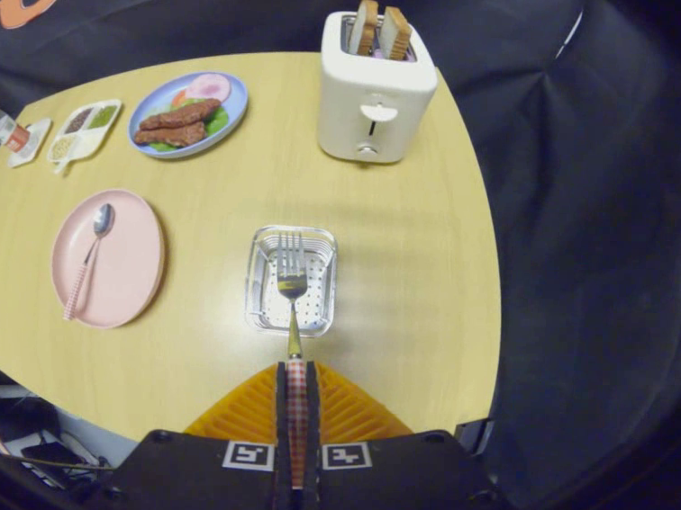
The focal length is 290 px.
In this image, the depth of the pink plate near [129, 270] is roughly 30.9 centimetres.
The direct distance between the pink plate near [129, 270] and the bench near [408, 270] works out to 36.8 centimetres.
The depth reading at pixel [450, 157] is 42.2 centimetres.
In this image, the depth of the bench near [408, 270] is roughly 36.6 centimetres.
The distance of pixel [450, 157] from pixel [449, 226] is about 13.8 centimetres.
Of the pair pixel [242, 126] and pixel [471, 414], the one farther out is pixel [242, 126].
